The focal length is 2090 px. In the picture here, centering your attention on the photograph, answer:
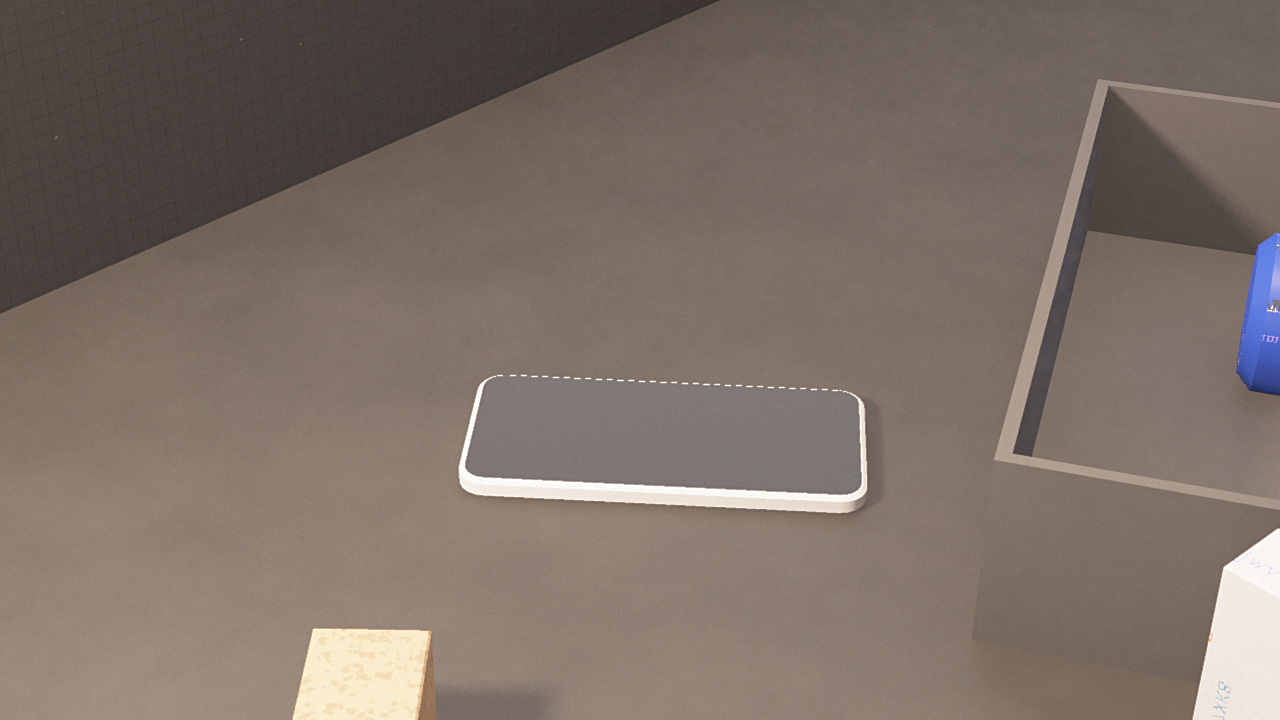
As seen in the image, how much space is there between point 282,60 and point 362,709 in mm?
567

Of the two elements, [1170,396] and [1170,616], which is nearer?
[1170,616]

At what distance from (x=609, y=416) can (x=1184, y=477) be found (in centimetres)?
21.9

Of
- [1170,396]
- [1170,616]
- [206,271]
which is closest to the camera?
[1170,616]

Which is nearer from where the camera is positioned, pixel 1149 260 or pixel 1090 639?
pixel 1090 639

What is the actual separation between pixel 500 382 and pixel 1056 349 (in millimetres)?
225

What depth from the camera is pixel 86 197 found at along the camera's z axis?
1.044m

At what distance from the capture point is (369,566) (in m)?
0.743

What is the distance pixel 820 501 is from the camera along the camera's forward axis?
768 mm

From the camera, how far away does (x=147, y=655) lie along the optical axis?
0.702 m

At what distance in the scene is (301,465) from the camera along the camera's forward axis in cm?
79.4

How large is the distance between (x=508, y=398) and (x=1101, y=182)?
11.70 inches

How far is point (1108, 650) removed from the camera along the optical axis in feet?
2.292

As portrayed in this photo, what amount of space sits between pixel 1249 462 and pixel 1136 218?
175mm

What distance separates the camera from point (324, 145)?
1153mm

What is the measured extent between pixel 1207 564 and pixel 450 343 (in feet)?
1.099

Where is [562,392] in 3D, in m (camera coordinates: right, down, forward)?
(-0.030, 0.013, 0.823)

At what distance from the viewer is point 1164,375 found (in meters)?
0.847

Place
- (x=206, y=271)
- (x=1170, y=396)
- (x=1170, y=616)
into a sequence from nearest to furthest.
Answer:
(x=1170, y=616) → (x=1170, y=396) → (x=206, y=271)

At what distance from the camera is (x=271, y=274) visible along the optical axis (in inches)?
35.97

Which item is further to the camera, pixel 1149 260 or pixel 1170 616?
pixel 1149 260

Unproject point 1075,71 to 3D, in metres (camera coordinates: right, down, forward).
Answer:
(0.228, -0.151, 1.098)

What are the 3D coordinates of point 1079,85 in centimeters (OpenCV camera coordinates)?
(22.8, -14.2, 108.4)
